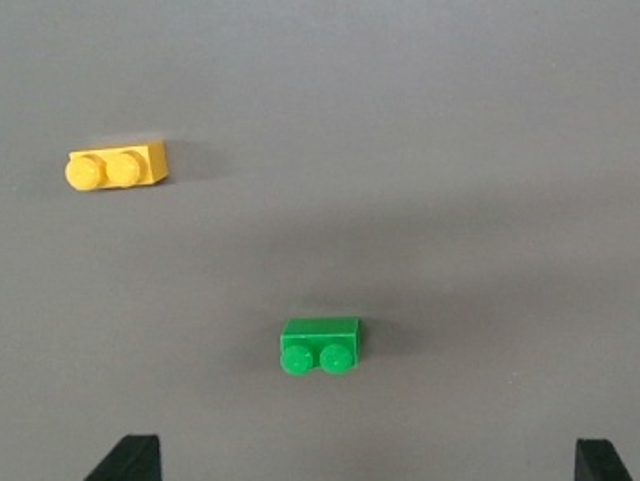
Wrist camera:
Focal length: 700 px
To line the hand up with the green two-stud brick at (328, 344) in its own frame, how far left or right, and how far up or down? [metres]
left: 0.062 metres, then down: 0.100 metres

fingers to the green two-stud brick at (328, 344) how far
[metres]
0.417 metres

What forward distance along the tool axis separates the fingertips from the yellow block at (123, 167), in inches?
14.7 inches

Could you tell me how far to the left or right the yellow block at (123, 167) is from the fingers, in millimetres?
left: 213 millimetres

